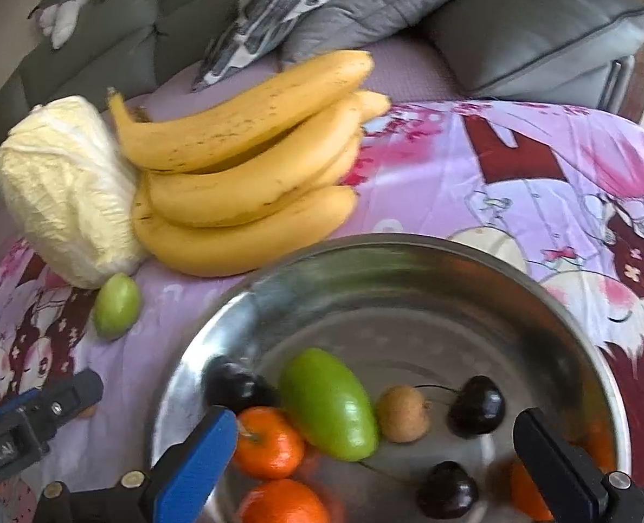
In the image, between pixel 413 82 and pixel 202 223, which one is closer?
pixel 202 223

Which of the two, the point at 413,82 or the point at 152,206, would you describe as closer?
the point at 152,206

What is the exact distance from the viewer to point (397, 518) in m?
0.119

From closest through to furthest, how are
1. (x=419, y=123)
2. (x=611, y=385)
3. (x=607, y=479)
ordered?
(x=607, y=479) < (x=611, y=385) < (x=419, y=123)

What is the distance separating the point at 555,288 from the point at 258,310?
17.5 centimetres

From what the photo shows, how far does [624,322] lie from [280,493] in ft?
0.694

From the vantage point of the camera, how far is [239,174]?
0.669 feet

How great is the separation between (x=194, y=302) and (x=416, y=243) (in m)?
0.156

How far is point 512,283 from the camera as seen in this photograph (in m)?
0.147

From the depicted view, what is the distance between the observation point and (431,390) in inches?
6.04

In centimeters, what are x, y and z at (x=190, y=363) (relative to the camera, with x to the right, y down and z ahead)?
(-7.3, 5.2, 16.5)

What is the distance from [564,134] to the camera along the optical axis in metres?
0.257

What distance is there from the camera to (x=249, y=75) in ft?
1.526

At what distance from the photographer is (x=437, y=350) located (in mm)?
165

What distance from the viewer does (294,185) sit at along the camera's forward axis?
8.08 inches

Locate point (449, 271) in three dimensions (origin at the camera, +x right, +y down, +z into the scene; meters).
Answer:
(0.066, 0.004, 0.166)

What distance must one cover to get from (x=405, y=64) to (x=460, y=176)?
0.869ft

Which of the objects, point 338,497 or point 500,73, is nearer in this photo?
point 338,497

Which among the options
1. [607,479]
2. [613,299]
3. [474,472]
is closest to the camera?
[607,479]

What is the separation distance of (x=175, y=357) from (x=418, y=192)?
0.200 metres

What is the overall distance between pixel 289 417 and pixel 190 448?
0.070 meters

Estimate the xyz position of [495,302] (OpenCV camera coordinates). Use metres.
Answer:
(0.089, 0.019, 0.155)

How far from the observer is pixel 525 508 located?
0.091 metres
